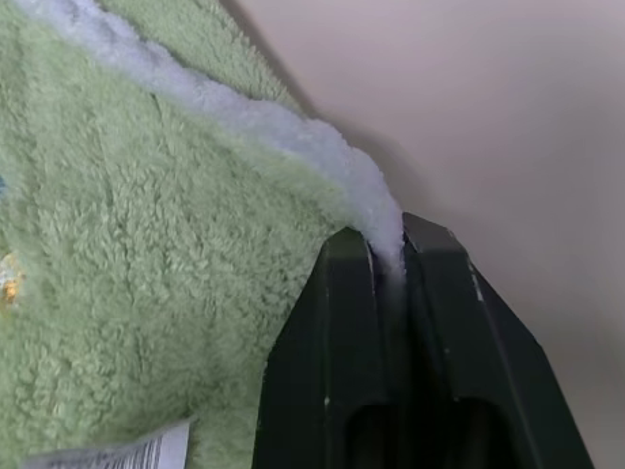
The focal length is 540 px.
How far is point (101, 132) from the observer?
0.10m

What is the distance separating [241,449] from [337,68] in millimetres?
69

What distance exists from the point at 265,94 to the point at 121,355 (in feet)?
0.17

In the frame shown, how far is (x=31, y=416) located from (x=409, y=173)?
0.08 m

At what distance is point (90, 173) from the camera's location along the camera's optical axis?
0.10 meters

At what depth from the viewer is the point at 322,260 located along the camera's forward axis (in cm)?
7.5

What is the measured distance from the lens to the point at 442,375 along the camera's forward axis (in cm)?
6.1

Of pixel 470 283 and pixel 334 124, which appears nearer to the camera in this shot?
pixel 470 283

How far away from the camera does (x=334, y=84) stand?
0.10 meters

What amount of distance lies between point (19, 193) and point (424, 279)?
0.08m

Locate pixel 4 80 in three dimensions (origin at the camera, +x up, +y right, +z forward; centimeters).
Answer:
(3.0, -6.0, 10.4)

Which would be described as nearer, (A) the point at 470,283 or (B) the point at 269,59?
(A) the point at 470,283

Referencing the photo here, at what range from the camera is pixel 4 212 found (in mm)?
101

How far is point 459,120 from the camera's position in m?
0.10

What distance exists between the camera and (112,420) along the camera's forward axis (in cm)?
9.3

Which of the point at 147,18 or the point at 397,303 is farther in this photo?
the point at 147,18

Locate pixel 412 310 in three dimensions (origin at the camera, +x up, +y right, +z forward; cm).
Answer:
(-1.0, 1.3, 7.0)

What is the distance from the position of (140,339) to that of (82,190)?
30mm

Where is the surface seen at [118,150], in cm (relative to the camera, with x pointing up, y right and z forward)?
(1.6, -3.6, 10.0)

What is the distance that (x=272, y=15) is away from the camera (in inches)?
4.08

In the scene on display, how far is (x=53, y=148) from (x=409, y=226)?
68mm
